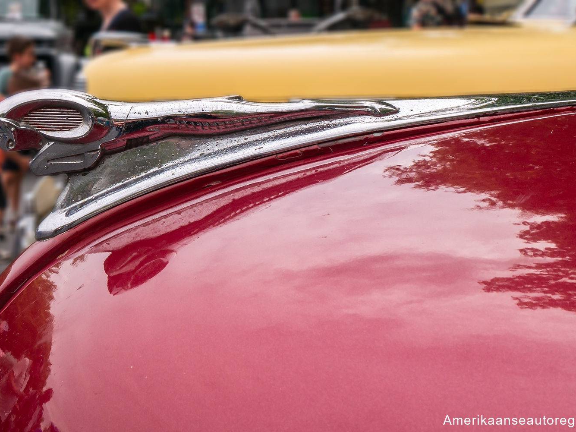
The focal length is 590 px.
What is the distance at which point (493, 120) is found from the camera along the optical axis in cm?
106

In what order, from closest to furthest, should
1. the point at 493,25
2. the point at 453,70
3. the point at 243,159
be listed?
the point at 243,159
the point at 453,70
the point at 493,25

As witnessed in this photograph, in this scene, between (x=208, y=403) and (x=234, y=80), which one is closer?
(x=208, y=403)

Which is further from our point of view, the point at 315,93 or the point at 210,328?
the point at 315,93

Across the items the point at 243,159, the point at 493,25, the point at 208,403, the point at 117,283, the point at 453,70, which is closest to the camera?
the point at 208,403

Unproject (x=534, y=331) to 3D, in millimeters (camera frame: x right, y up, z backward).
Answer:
(273, -127, -647)

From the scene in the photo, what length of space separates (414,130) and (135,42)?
327cm

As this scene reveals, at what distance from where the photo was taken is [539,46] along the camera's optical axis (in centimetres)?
251

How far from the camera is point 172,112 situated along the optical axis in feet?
3.09

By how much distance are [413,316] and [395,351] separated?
1.9 inches

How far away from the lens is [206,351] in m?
0.70

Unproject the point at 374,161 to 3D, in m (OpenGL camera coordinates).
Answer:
(0.14, 0.09, -0.96)

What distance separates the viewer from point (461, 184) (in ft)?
2.85

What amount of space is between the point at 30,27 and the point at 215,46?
20.0 ft

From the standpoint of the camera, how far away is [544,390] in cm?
60

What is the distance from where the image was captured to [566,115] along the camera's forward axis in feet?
3.49

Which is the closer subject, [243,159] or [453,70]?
[243,159]

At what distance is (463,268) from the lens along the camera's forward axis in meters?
0.73

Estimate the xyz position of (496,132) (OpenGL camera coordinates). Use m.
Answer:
(0.36, 0.14, -1.01)

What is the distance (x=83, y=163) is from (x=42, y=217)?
9.10 feet

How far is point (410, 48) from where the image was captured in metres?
2.64

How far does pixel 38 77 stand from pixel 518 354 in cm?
545

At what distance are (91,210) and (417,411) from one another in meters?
0.58
